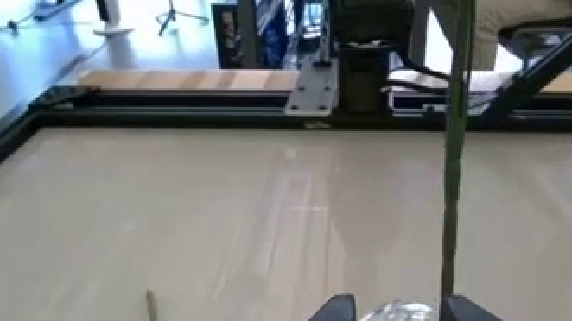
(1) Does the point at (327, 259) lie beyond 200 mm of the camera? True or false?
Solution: True.
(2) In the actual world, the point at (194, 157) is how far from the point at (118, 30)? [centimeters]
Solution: Roughly 344 cm.
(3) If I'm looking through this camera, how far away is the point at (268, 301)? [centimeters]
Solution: Roughly 39 cm.
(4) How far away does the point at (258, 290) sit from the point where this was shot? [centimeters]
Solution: Roughly 40 cm.
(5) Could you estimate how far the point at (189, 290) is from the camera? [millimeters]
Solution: Roughly 405 mm.
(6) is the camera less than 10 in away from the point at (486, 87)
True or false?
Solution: False.
